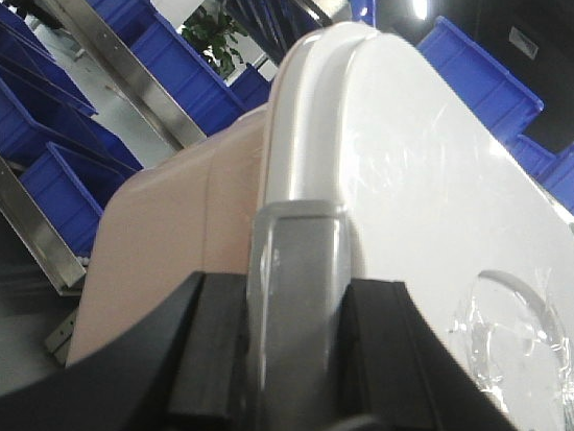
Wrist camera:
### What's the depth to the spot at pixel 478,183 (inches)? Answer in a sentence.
The camera is separated from the spot at pixel 478,183 by 9.3 inches.

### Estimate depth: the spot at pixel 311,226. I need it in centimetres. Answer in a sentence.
From the lens, the spot at pixel 311,226 is about 11.8 centimetres away.

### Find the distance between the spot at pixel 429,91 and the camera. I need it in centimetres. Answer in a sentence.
The spot at pixel 429,91 lies at roughly 23.1 centimetres from the camera.

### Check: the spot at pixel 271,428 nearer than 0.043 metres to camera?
No.

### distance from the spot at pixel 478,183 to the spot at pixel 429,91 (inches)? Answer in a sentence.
The actual distance between the spot at pixel 478,183 and the spot at pixel 429,91 is close to 1.9 inches.

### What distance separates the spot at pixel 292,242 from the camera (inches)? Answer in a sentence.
The estimated depth of the spot at pixel 292,242 from the camera is 4.5 inches.

